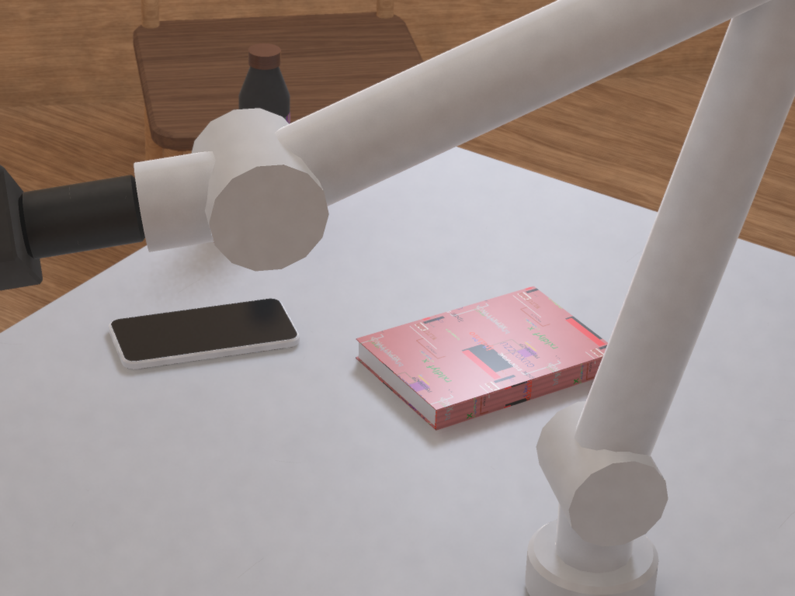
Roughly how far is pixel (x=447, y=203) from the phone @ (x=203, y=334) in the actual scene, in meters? about 0.34 m
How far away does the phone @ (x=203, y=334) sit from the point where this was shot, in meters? about 1.82 m
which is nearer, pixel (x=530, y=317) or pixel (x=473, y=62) pixel (x=473, y=62)
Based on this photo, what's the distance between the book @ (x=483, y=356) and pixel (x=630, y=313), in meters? about 0.36 m
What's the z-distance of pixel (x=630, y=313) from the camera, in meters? about 1.43 m
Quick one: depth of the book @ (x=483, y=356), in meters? about 1.78 m
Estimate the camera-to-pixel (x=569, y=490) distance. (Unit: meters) about 1.46 m
